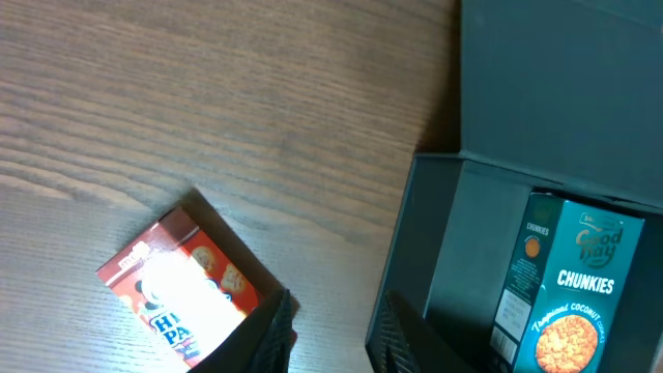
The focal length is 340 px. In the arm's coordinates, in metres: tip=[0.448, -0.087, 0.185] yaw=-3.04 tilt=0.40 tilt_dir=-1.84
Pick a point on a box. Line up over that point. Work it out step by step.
Box: at (576, 241)
Spot straight below the gripper: (298, 207)
Offset right in the picture ~ 0.223 m
Offset up in the picture ~ -0.023 m
Picture right, in the arm's axes = (cos(yaw), sin(yaw)) = (cos(-3.04), sin(-3.04)) = (-0.995, -0.101)
Picture up, in the arm's axes = (-sin(yaw), cos(yaw)) = (0.101, -0.995)
Move = offset right * picture right + offset up * picture up = 0.223 * (-0.995, -0.101) + (-0.023) * (0.101, -0.995) = (-0.224, 0.000) m
Target = tip + move = (0.448, -0.087) + (-0.224, 0.000) = (0.224, -0.087) m
Distance to move = sqrt((-0.224)**2 + 0.000**2) = 0.224 m
Lined up before moving (within 0.02 m)? 0.224 >= 0.02, so no
